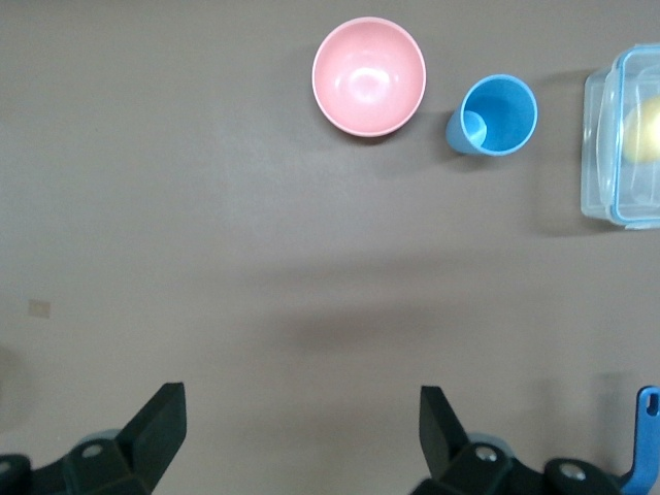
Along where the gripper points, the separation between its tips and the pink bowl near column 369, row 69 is 0.369 metres.
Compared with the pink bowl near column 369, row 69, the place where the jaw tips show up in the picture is lower.
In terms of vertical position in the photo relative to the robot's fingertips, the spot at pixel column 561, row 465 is further down.
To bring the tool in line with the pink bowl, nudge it right.
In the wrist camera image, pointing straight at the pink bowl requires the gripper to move up.
